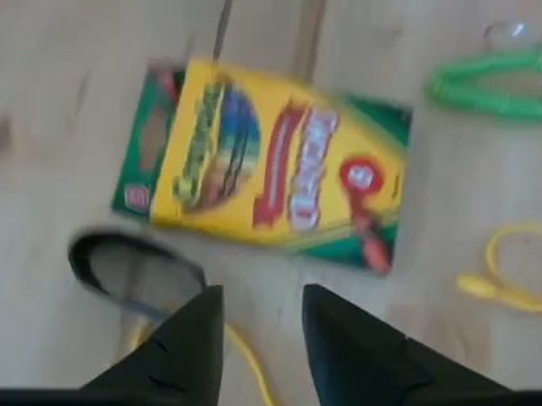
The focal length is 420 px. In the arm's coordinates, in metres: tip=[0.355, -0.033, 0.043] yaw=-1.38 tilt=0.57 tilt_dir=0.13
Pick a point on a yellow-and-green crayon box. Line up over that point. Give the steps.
Yellow-and-green crayon box: at (265, 164)
Where the gripper would land: (248, 308)
Gap right in the image ≈ 0.007 m
Gap up in the image ≈ 0.055 m
Image right, in the arm's axes = (cos(yaw), sin(yaw)) = (cos(-1.38), sin(-1.38)) = (0.190, -0.982)
Image up, in the arm's axes = (-sin(yaw), cos(yaw)) = (0.982, 0.190)
Move = gap right · image right + gap up · image up = 0.007 · (0.190, -0.982) + 0.055 · (0.982, 0.190) = (0.055, 0.004) m
Target = tip + move = (0.355, -0.033) + (0.055, 0.004) = (0.410, -0.029) m
Length of the move = √(0.055² + 0.004²) = 0.055 m
Already lined up (within 0.02 m)? 0.055 ≥ 0.02, so no
